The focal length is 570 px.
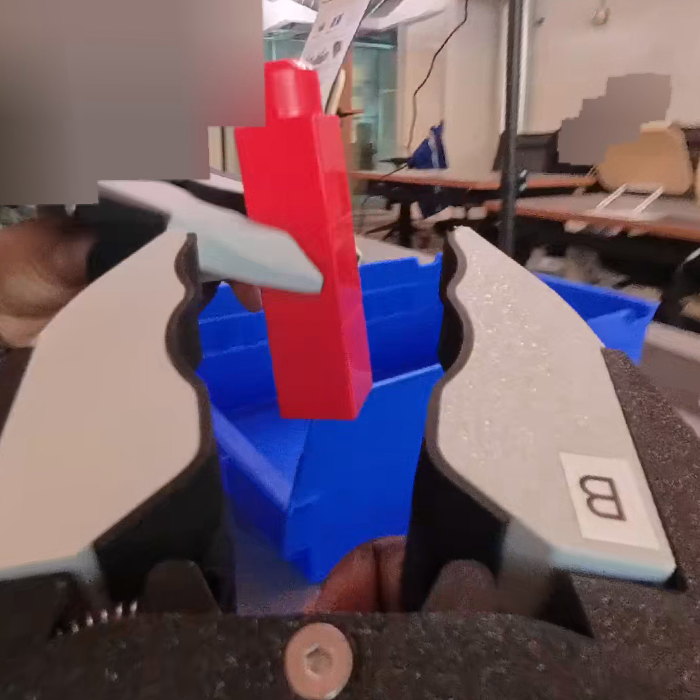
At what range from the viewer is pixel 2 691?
5.2 centimetres

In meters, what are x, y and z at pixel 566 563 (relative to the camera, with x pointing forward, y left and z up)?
(0.067, -0.024, -0.022)

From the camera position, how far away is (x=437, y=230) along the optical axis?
3.082m

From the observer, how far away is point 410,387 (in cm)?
27.4

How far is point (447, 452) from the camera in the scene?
77 mm

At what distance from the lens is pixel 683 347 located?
2.011 ft

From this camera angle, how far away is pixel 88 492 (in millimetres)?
70

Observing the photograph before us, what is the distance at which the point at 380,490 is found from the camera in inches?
11.48

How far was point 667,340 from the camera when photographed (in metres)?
0.633

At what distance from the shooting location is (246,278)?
0.191 meters
